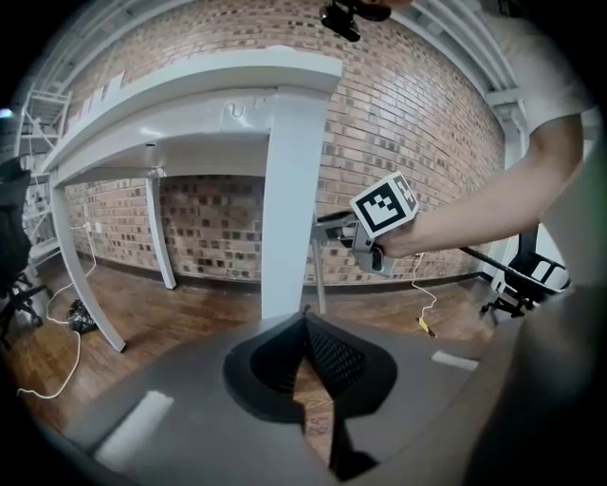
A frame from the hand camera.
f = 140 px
* **camera range to point (332, 369) (millimeters):** 70
* **depth at point (252, 115) (millimeters):** 102
* **point (214, 253) depth value (millimeters):** 755
* **direct distance point (214, 253)–point (191, 331) (millimeters):** 436
* **spatial distance point (252, 115) to point (332, 369) (millimeters):** 210
* **point (380, 171) distance from lens (millimeters):** 711
* **point (281, 110) depth (millimeters):** 103
